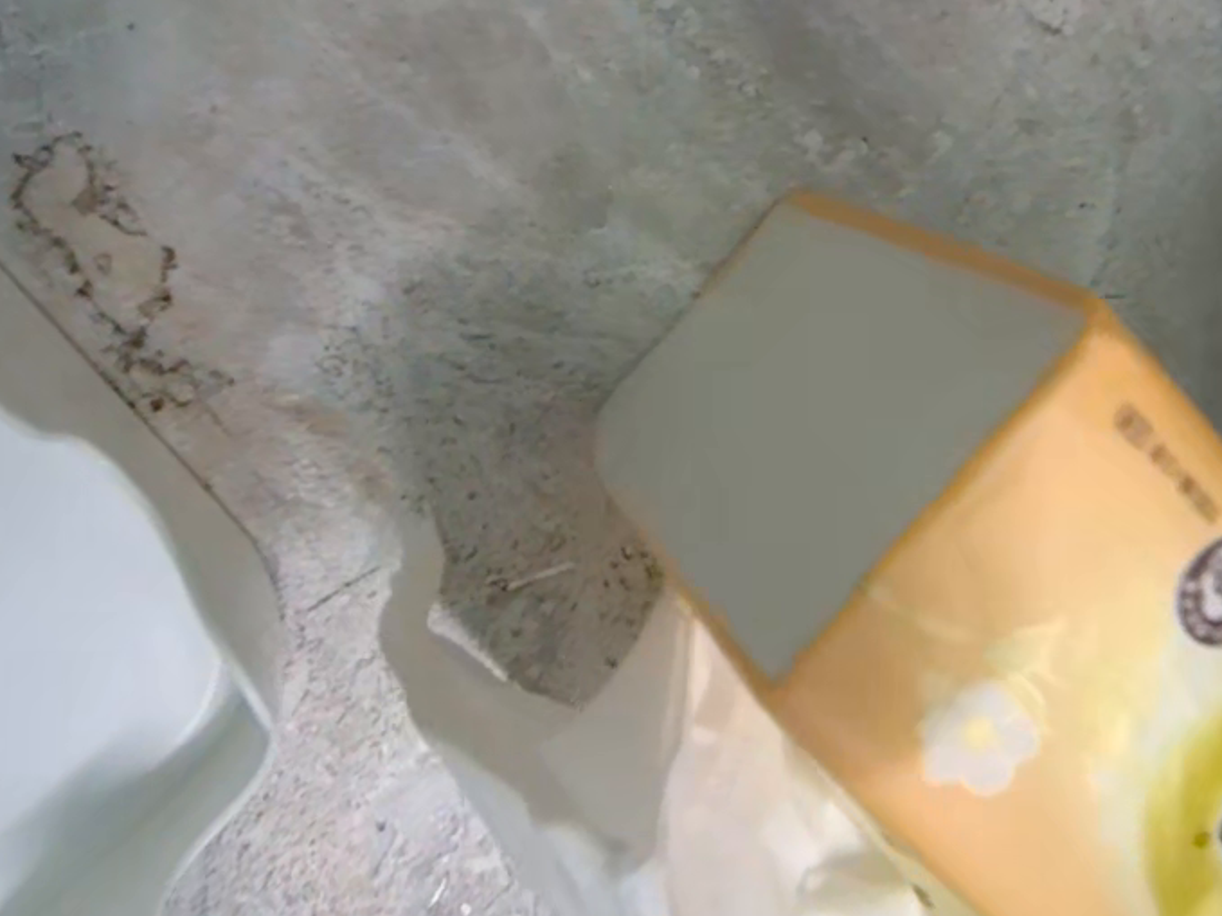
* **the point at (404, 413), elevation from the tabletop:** 0.0 inches
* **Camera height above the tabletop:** 7.7 inches
